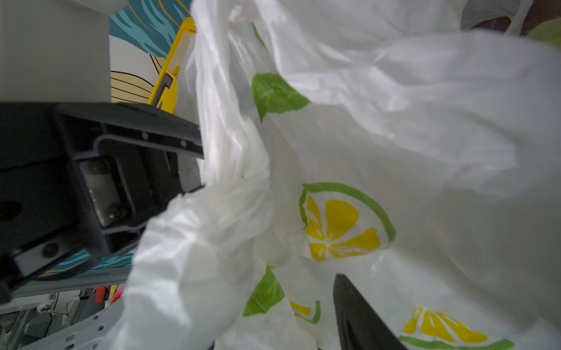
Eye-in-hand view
viewer distance to the spot at 194,145 (millimeters): 86
the spot at 76,286 camera range (millimeters): 516
the spot at 53,250 camera depth (millimeters): 85
